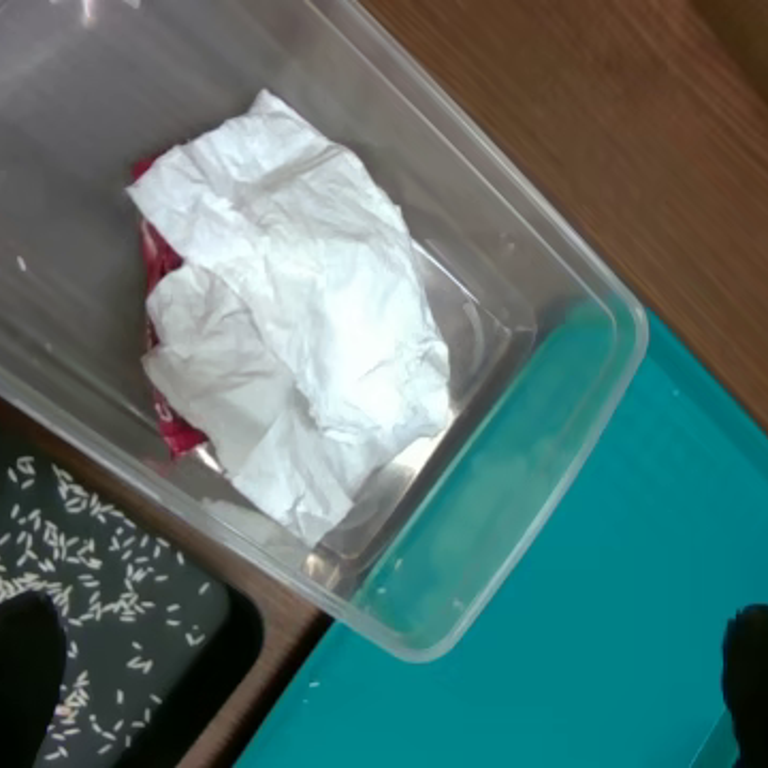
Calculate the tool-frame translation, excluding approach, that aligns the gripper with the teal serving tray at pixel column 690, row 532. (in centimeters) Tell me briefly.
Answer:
Move the gripper 19.3 centimetres right and 21.6 centimetres down.
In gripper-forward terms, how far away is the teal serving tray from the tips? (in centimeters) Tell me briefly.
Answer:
29.8 centimetres from the fingertips.
